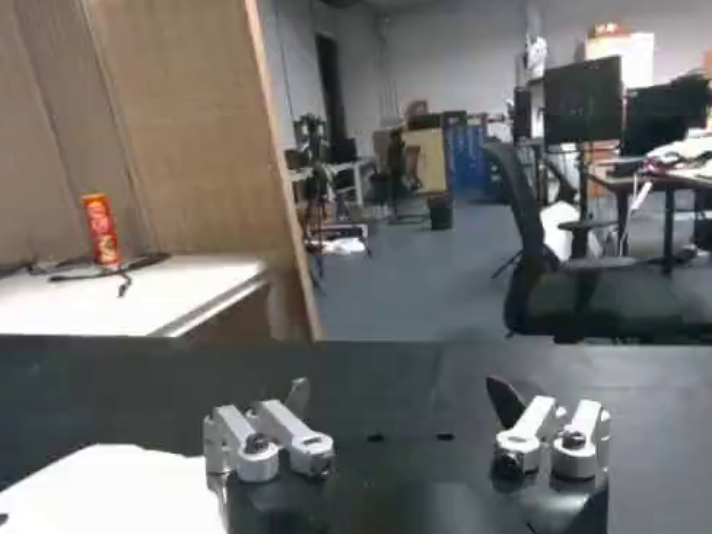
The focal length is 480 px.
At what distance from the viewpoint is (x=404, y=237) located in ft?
17.549

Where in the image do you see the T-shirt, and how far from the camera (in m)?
[111,488], 0.392 m

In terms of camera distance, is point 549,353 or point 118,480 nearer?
point 118,480

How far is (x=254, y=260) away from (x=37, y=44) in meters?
1.124

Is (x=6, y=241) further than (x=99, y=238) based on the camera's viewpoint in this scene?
Yes

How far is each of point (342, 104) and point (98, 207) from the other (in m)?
6.911

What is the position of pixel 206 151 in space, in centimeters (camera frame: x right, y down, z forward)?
(-47.4, -36.8, 153.7)

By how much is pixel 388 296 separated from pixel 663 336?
221.9 cm

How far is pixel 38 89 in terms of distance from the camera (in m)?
1.682

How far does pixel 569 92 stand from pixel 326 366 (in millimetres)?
1978

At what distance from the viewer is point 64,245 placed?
1.796 meters

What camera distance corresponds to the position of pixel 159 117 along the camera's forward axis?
152.6cm

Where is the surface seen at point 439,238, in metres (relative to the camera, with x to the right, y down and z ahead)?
(0.899, -0.302, 5.052)

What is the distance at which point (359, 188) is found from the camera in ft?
23.210

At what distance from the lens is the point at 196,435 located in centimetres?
47.5

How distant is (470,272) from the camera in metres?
3.783

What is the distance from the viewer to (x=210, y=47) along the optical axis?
1442 millimetres

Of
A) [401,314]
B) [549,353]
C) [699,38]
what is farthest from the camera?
[699,38]
